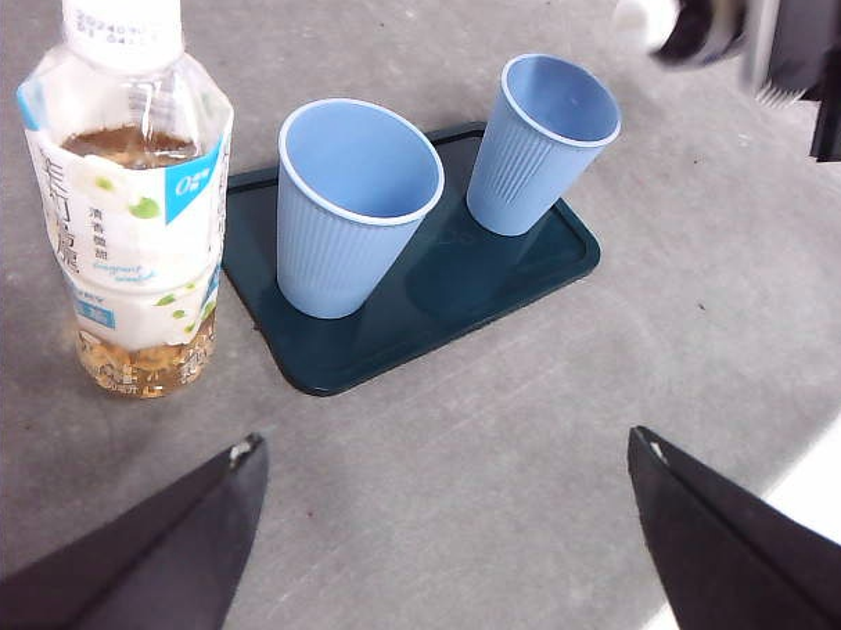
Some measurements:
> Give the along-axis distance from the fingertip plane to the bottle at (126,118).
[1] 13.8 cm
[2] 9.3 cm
2
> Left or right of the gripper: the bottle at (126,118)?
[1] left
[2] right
1
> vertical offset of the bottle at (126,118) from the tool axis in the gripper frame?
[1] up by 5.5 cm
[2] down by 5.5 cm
1
